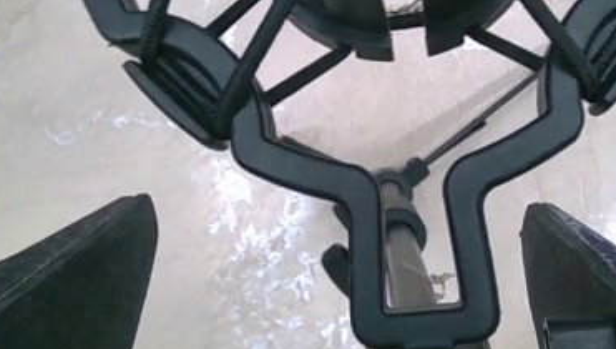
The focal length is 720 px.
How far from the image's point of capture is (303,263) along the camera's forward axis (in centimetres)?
40.3

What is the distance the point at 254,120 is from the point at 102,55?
0.30 meters

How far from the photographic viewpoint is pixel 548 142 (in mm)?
112

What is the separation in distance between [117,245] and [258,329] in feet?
0.95

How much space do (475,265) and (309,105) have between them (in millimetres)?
292

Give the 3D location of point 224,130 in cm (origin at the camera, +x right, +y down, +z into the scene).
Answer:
(-1.4, -0.8, 12.1)

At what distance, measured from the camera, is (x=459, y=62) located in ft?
1.26

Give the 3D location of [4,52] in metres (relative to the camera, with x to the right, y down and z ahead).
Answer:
(-0.166, -0.068, 0.403)

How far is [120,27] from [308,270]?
0.29 m

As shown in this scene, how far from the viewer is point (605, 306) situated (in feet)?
0.31

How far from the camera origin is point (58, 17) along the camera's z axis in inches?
15.69

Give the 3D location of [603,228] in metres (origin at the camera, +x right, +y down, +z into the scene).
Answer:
(0.164, 0.030, 0.390)

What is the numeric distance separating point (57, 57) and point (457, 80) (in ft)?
0.72

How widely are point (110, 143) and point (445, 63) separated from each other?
18.9 centimetres

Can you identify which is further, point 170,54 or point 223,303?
point 223,303

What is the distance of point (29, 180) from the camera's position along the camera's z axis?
410mm

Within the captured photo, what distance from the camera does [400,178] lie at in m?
0.37

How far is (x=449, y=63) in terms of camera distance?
38.6cm

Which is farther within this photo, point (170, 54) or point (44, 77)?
point (44, 77)

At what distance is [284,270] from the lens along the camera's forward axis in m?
0.41
